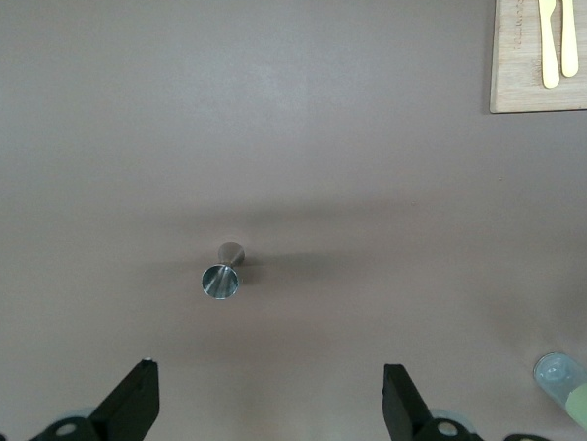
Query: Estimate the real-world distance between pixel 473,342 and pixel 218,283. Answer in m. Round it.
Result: 0.46 metres
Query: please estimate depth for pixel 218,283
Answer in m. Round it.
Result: 0.49 metres
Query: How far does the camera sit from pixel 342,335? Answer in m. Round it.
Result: 0.64 metres
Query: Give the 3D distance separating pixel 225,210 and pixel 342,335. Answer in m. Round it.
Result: 0.29 metres
